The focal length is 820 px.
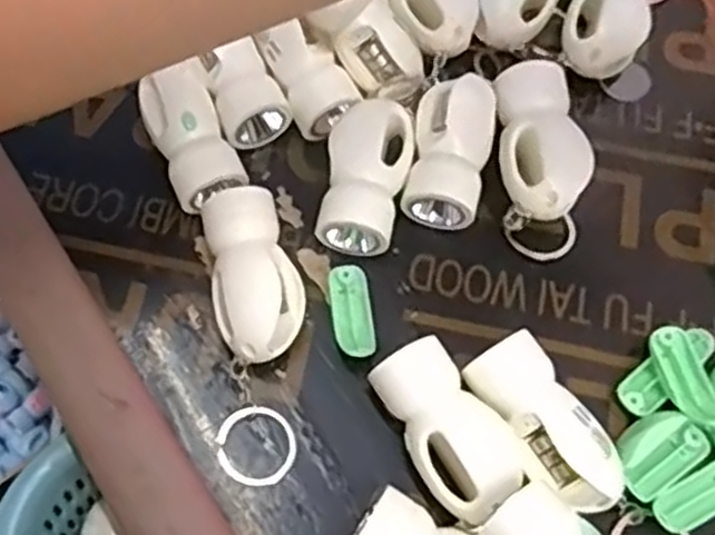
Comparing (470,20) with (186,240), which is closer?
(186,240)

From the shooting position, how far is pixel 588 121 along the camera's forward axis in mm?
391

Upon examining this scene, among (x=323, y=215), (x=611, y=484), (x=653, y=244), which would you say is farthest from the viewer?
(x=653, y=244)

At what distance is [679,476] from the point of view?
1.055ft

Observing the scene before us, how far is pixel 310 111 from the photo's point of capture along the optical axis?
347 millimetres

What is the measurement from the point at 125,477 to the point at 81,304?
2.90 inches

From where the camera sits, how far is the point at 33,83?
24.3cm

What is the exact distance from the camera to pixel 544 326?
0.346 metres

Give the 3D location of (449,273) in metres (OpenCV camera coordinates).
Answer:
(0.037, 0.002, 0.350)

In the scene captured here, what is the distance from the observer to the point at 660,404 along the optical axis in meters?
0.330

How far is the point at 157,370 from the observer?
31.8 centimetres

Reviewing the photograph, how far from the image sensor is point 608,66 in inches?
14.94

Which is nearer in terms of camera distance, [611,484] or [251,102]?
[611,484]

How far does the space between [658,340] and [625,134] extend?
0.103 meters

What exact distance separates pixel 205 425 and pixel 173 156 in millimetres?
109

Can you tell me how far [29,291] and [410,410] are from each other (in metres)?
0.158

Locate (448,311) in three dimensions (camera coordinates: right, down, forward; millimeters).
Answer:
(36, 18, 343)

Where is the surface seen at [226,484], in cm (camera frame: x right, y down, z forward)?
(-4.9, 8.1, 30.5)

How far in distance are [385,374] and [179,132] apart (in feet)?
0.417

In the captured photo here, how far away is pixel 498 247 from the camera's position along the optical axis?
35.7 centimetres

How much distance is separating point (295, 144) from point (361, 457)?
0.457ft

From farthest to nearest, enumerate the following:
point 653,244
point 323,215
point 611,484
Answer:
point 653,244
point 323,215
point 611,484
